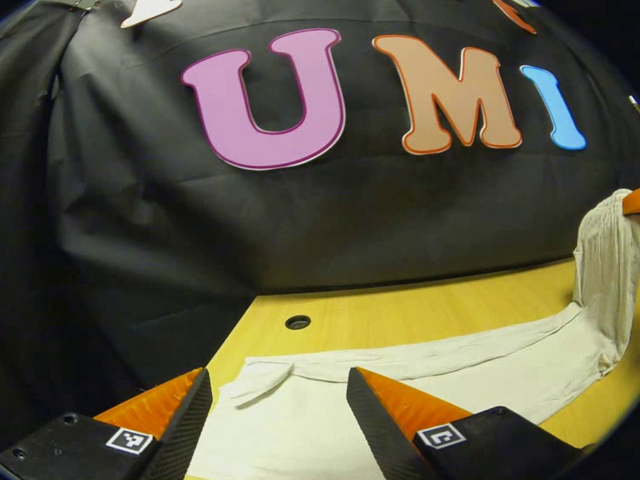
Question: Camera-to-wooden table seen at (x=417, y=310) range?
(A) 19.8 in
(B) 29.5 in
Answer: (A) 19.8 in

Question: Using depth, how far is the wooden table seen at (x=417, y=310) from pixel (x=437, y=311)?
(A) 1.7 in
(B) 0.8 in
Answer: (A) 1.7 in

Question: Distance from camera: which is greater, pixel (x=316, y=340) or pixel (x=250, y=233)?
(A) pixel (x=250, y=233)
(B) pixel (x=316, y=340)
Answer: (A) pixel (x=250, y=233)

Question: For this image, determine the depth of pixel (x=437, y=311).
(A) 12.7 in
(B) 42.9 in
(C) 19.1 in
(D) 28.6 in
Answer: (C) 19.1 in

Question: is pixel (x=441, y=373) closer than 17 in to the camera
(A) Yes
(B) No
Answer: (A) Yes

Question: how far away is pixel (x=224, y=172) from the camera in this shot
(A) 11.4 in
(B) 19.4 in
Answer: (B) 19.4 in

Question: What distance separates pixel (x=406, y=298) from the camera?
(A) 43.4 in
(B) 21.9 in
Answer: (B) 21.9 in

